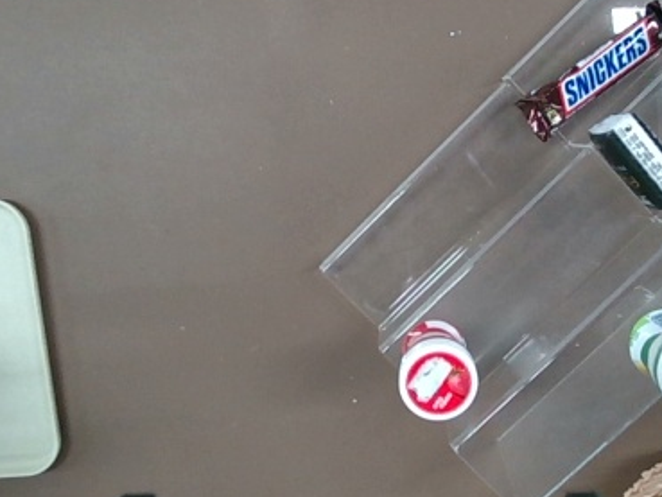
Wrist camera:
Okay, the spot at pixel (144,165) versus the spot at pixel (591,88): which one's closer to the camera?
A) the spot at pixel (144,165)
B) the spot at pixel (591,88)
B

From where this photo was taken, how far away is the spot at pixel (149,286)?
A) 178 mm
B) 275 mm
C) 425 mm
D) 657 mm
D

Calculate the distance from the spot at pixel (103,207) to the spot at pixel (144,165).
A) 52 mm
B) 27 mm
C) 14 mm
A

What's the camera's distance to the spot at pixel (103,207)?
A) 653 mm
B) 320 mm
A

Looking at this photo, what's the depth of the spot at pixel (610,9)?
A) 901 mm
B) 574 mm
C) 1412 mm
B

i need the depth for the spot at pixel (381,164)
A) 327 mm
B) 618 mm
B

